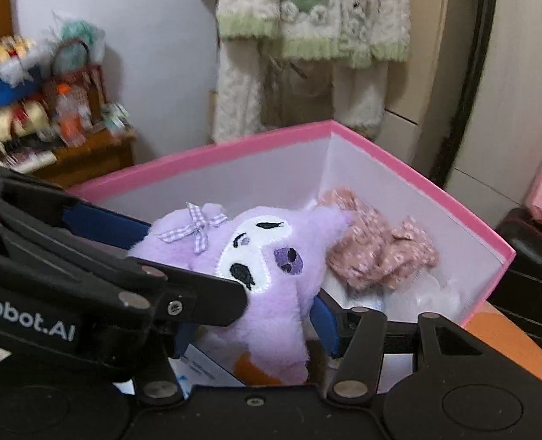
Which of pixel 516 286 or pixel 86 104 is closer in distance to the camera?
pixel 516 286

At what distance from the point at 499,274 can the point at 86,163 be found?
92.3 centimetres

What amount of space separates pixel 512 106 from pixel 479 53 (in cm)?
15.6

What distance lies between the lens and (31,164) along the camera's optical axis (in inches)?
26.58

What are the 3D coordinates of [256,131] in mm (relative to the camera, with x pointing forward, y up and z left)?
(835, 235, 37)

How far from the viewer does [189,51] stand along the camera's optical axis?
1144mm

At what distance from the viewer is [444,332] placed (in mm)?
82

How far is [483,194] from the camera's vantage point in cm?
77.6

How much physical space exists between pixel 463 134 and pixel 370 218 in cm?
73.0

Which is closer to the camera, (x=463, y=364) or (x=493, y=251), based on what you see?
(x=463, y=364)

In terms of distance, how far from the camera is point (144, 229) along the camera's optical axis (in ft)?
0.573

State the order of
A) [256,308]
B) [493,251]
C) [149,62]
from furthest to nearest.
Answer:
[149,62]
[493,251]
[256,308]

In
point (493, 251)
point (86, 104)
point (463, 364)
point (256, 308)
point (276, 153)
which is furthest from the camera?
point (86, 104)

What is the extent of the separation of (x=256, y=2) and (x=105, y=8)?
2.259 ft

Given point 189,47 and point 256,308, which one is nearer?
point 256,308

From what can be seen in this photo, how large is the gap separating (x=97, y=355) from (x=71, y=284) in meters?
0.018

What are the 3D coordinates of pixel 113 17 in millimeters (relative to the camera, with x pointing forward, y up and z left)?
(880, 726, 548)

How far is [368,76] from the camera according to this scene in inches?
35.81

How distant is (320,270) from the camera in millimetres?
142

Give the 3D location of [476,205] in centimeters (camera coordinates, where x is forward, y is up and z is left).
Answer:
(80.4, 4.5, -60.3)

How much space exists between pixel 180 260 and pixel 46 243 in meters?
0.082

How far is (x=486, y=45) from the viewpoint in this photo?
23.46 inches

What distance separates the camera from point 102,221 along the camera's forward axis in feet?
0.520
